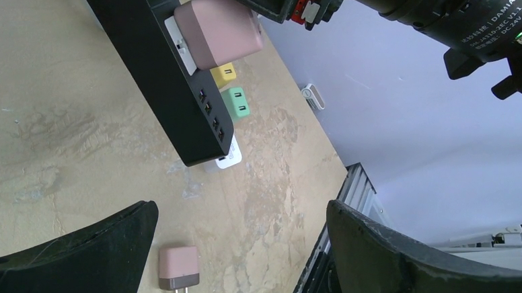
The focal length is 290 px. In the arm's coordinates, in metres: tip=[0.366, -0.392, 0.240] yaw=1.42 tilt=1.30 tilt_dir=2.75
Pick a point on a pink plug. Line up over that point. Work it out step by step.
Pink plug: at (218, 31)
Where the gripper would land: (106, 239)
Error right in the image ≈ -0.021 m (measured parallel to the ground, though from here the point appears right of the landing spot)
Error up in the image ≈ 0.103 m
Image right, in the arm's axes = (cos(yaw), sin(yaw)) = (cos(1.42), sin(1.42)) = (0.150, 0.989)
Image up, in the arm's axes = (-sin(yaw), cos(yaw)) = (-0.989, 0.150)
Move = error right × image right + error up × image up = -0.021 × (0.150, 0.989) + 0.103 × (-0.989, 0.150) = (-0.105, -0.005) m
Goal = tip + move = (0.366, -0.392) + (-0.105, -0.005) = (0.261, -0.397) m
Distance to move = √((-0.105)² + (-0.005)²) = 0.105 m
Lined up already (within 0.02 m)? 0.105 ≥ 0.02, so no
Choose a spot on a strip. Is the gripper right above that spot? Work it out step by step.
Strip: at (168, 82)
Where the gripper would land: (106, 239)
Error right in the image ≈ -0.035 m (measured parallel to the ground, though from here the point appears right of the landing spot)
Error up in the image ≈ 0.074 m
Image right, in the arm's axes = (cos(yaw), sin(yaw)) = (cos(1.42), sin(1.42)) = (0.150, 0.989)
Image up, in the arm's axes = (-sin(yaw), cos(yaw)) = (-0.989, 0.150)
Move = error right × image right + error up × image up = -0.035 × (0.150, 0.989) + 0.074 × (-0.989, 0.150) = (-0.078, -0.024) m
Goal = tip + move = (0.366, -0.392) + (-0.078, -0.024) = (0.288, -0.416) m
Distance to move = √((-0.078)² + (-0.024)²) = 0.082 m
Lined up (within 0.02 m)? 0.082 ≥ 0.02, so no
